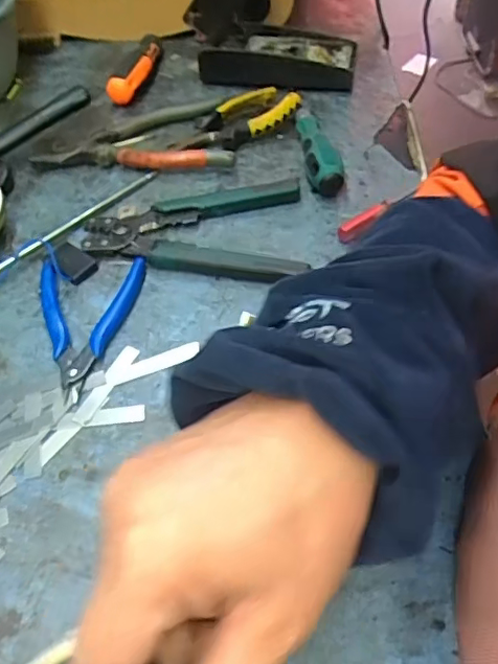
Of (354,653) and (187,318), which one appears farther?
(187,318)

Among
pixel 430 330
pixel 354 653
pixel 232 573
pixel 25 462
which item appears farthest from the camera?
pixel 25 462

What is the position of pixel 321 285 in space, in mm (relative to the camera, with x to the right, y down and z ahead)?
(32, -20, 258)

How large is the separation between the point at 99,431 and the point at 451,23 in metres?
2.629

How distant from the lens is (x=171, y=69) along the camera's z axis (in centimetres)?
65.6

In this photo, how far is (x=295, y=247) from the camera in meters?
0.473

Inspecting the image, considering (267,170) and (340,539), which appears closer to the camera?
(340,539)

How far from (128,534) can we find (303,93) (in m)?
0.531

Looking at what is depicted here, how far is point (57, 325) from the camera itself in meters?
0.414

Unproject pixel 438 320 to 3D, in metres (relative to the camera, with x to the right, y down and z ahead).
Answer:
(0.078, -0.005, 0.245)

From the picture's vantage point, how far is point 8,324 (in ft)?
1.425

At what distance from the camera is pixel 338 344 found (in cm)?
22.4

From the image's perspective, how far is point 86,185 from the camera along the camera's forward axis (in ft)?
1.723

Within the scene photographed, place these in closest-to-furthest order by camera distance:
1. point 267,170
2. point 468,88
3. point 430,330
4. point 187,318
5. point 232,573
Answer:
point 232,573
point 430,330
point 187,318
point 267,170
point 468,88

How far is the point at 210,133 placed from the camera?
0.546 metres

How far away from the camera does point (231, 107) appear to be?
0.562 m

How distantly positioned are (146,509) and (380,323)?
0.113 m

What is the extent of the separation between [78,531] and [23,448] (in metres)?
0.069

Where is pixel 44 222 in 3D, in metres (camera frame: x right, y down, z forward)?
(-0.178, -0.095, 0.500)

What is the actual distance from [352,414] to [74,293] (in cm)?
30.5

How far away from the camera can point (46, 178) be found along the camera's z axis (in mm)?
536

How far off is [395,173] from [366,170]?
26mm
